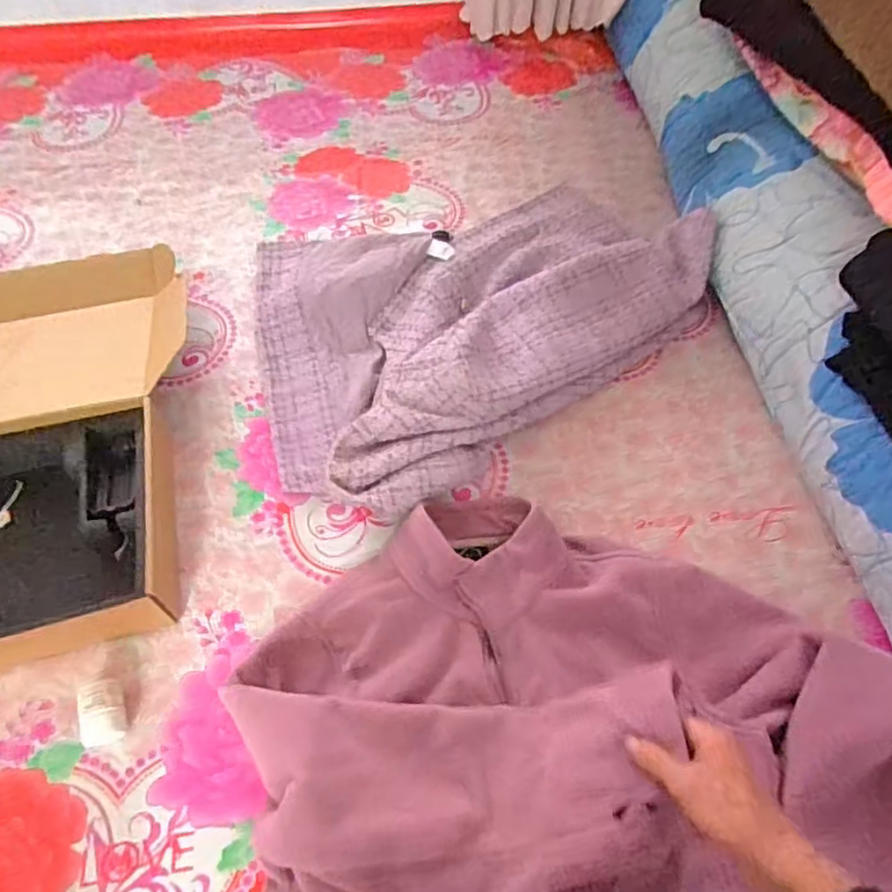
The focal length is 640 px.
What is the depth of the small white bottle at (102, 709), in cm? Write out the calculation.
Endpoints: (102, 679), (102, 747)
Physical size ≈ 6.8 cm
Size in pixels = 747 - 679 = 68 px
Distance from the camera = focal length * physical size / size in pixels = 640 * 6.8 / 68 = 64.0 cm
